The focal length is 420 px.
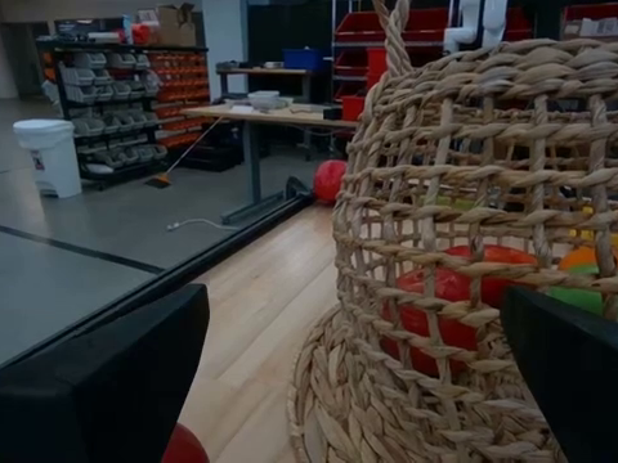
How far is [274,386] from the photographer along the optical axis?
31.8 centimetres

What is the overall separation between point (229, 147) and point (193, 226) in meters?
1.49

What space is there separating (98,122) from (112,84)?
0.34 m

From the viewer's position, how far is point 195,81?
4024 mm

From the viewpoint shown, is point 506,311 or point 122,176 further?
point 122,176

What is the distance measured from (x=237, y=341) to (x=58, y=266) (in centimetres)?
220.2

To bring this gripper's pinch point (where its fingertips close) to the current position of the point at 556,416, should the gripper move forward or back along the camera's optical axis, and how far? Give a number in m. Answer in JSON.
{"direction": "back", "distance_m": 0.024}

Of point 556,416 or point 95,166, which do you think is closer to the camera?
point 556,416

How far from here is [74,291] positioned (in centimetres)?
197.3

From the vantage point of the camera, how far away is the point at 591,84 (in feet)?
0.47

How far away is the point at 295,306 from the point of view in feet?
1.38

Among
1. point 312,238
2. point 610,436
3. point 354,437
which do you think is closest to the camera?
point 610,436

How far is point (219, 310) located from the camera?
420mm

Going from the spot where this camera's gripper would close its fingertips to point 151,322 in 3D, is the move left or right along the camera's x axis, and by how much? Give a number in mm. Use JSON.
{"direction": "left", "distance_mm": 45}

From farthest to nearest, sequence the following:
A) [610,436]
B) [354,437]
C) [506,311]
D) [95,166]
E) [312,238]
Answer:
[95,166] → [312,238] → [354,437] → [506,311] → [610,436]

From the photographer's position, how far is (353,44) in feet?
12.12

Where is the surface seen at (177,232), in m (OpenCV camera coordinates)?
(-0.814, 0.005, 2.615)

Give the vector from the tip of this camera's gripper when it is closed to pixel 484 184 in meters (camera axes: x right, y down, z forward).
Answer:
(0.054, -0.038, 0.051)

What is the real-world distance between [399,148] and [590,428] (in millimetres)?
140

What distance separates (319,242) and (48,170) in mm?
3111

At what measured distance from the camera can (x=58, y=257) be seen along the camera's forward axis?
2291 millimetres

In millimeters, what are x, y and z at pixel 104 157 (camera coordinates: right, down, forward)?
(-1638, -594, 3410)

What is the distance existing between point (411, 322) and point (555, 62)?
0.12m

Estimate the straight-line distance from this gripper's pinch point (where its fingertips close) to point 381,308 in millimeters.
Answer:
89

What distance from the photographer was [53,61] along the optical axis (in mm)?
3121

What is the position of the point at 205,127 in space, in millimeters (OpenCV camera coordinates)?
(-991, -994, 4048)

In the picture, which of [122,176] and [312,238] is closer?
[312,238]
